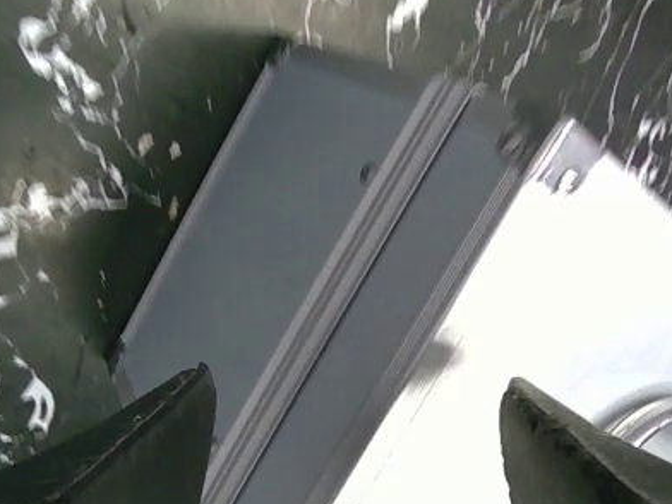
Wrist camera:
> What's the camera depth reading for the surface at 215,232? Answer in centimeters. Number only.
24.9
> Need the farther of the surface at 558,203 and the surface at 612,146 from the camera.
surface at 612,146
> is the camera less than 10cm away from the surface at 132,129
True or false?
False
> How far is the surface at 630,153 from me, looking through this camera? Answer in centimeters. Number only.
38.4
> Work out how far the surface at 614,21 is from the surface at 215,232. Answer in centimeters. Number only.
23.5
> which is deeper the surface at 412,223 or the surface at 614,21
surface at 614,21
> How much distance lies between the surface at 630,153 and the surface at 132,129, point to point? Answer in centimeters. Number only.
27.6
